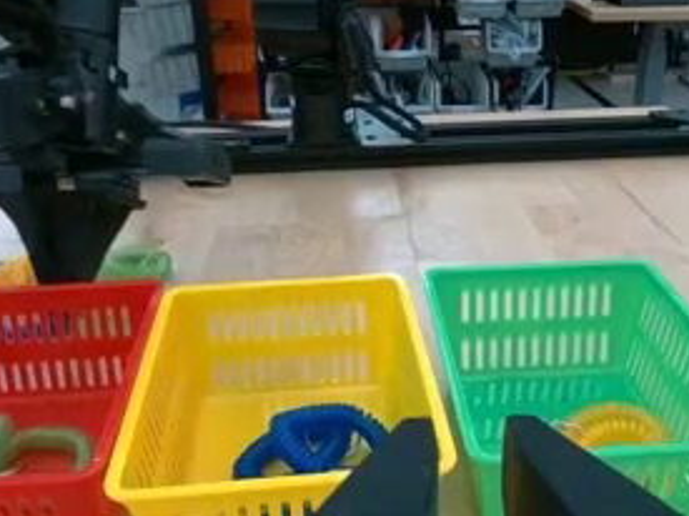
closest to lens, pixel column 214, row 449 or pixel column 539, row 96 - Pixel column 214, row 449
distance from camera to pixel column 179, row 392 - 34.9 centimetres
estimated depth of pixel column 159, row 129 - 44.1 centimetres
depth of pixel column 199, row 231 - 60.1 centimetres
